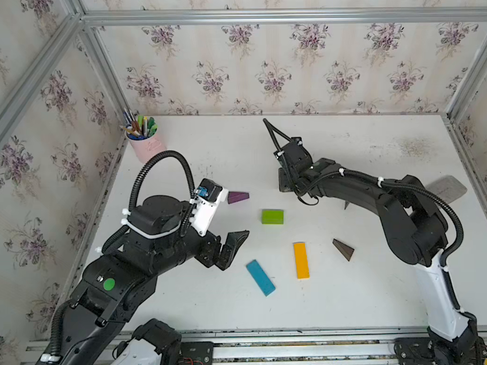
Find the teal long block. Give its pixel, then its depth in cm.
(253, 266), 87.1 cm
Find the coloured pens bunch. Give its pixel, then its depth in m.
(137, 127), 1.041 m
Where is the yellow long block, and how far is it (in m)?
(299, 248), 0.907 m
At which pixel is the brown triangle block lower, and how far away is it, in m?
(347, 251), 0.882 m
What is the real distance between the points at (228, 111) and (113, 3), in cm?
48.2
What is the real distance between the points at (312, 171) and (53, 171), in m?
0.67
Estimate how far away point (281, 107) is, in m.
1.24
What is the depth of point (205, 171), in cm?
107.1
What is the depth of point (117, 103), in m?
1.16
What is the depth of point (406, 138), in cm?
116.4
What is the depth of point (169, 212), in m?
0.49
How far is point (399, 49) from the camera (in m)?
1.08
